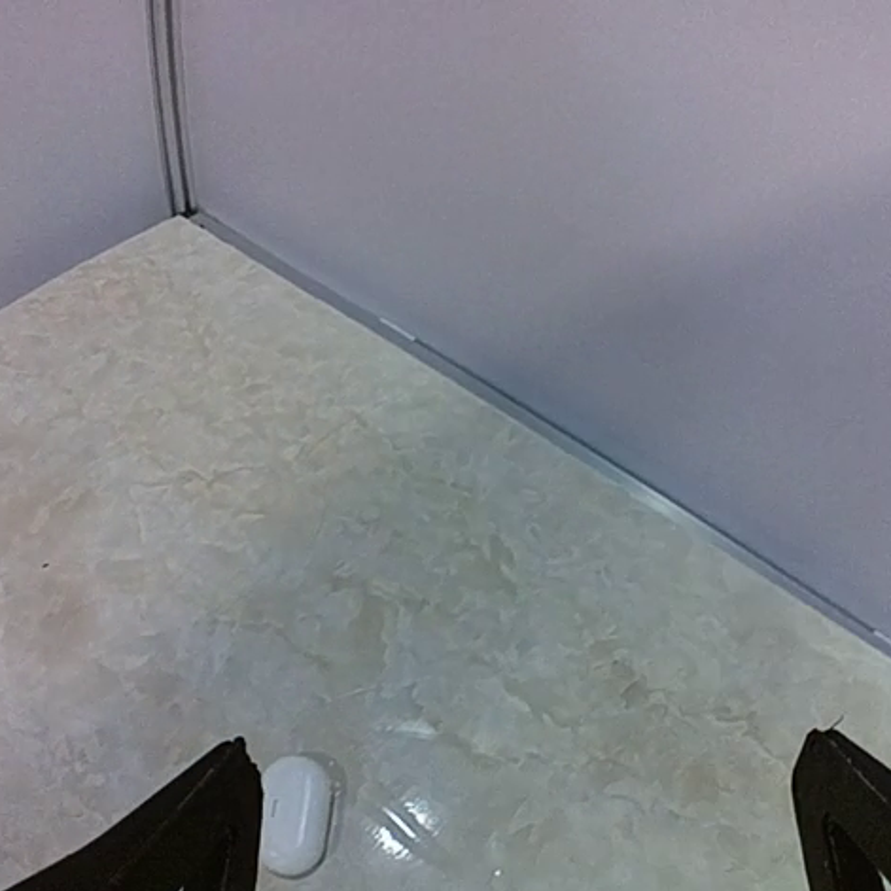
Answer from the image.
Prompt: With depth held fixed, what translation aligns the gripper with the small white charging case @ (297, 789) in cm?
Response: Left by 11.8 cm / down by 19.8 cm

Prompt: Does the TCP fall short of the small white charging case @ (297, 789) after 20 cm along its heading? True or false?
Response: False

